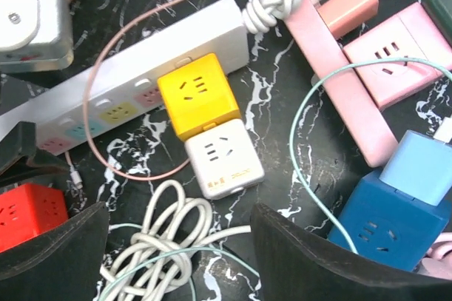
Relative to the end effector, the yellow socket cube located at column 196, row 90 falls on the right.
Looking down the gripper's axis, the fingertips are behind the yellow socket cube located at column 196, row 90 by 15.1 cm.
